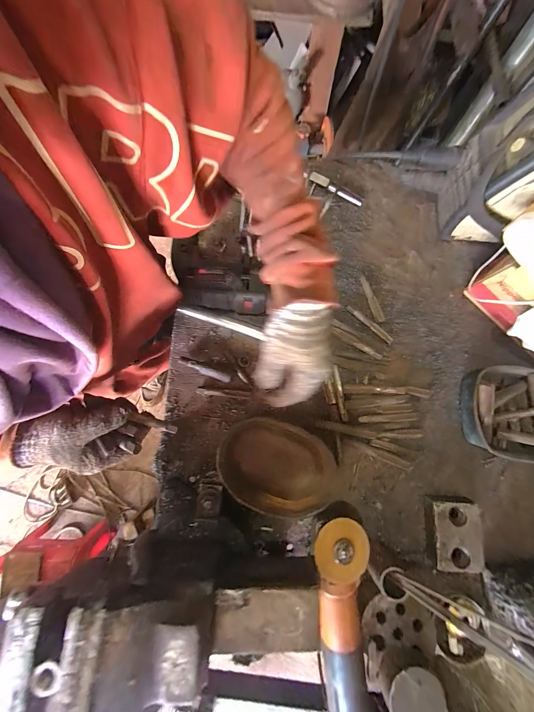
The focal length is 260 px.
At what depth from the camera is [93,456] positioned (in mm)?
325

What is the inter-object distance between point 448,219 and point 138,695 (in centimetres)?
78.3

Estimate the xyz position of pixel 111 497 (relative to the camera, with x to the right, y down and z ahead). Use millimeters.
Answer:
(-706, 635, 1181)

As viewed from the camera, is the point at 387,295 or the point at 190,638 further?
the point at 387,295

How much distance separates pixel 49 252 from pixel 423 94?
1278 millimetres

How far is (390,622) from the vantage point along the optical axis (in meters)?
0.39

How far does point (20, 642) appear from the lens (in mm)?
232

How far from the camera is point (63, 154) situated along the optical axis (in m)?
0.14

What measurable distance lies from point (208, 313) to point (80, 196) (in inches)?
12.65

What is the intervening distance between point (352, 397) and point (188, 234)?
38.0 centimetres

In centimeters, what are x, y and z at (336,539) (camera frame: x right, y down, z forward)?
(9.6, 25.3, 37.2)

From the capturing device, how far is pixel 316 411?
47.7cm

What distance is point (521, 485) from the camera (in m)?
0.45

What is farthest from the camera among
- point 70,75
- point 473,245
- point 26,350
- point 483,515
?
point 473,245

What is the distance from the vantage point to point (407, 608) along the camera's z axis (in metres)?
0.40

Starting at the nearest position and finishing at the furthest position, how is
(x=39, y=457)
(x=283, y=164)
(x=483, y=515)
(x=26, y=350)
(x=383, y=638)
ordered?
(x=26, y=350) < (x=283, y=164) < (x=39, y=457) < (x=383, y=638) < (x=483, y=515)

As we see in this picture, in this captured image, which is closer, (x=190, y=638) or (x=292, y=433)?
(x=190, y=638)

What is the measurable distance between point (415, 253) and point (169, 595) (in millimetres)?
675

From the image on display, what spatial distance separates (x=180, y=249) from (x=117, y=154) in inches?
11.84

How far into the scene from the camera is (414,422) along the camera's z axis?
475mm

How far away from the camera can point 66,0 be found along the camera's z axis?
0.11m

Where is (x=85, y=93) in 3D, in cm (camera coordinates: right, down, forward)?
(-10.0, -14.6, 13.4)

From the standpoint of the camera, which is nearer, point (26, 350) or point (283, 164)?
point (26, 350)
